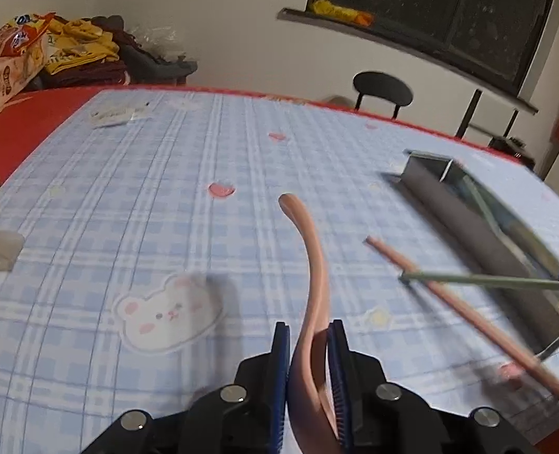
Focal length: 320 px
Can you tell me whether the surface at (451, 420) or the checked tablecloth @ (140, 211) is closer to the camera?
the surface at (451, 420)
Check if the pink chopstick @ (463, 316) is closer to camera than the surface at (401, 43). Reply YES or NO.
YES
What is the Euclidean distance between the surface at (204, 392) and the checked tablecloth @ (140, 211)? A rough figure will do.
161 millimeters
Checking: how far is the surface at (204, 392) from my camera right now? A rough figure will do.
145 millimeters
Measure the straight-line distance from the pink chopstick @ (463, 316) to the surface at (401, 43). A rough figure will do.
1367 millimeters
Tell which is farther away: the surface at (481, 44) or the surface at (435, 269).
the surface at (481, 44)
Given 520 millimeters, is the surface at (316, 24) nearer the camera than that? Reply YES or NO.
NO
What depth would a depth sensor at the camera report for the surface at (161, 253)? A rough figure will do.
217 millimeters
